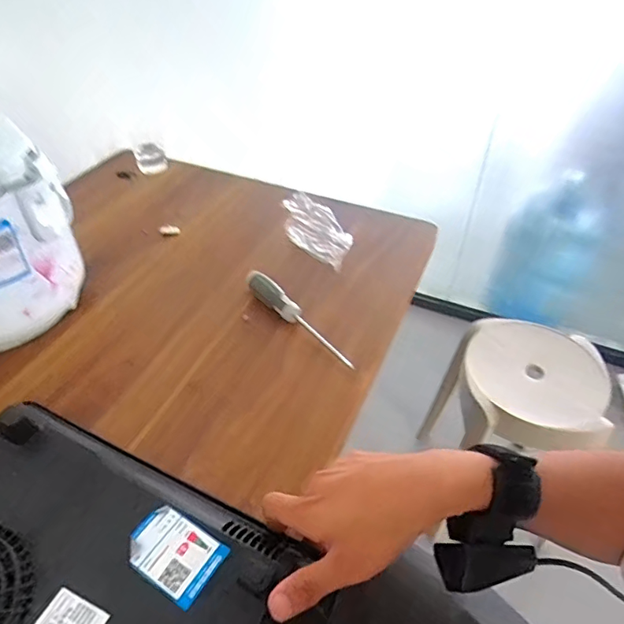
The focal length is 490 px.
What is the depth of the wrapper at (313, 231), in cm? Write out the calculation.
Endpoints: (281, 204), (352, 245)
Actual size ~ 11.6 cm
Apparent size = sqrt((352 - 281)**2 + (245 - 204)**2) = 82 px
Depth = focal length * actual size / apparent size = 490 * 11.6 / 82 = 69.3 cm
